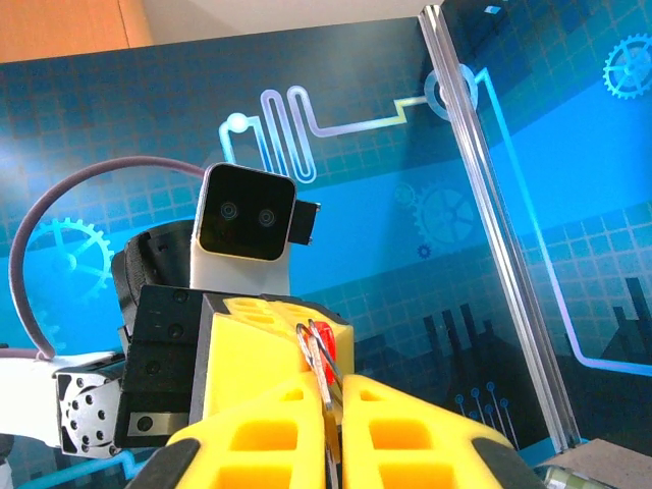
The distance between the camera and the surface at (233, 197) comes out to 18.3 centimeters.
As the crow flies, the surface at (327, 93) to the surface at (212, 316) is 76.3 centimeters.
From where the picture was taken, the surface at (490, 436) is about 6.5 centimeters away.
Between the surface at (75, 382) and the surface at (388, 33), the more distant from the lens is the surface at (388, 33).
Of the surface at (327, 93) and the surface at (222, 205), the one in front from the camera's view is the surface at (222, 205).
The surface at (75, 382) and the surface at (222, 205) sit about 19.0 centimeters from each other.
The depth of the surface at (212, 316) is 13.0 centimeters.
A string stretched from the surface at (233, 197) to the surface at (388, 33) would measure 83.7 centimeters.
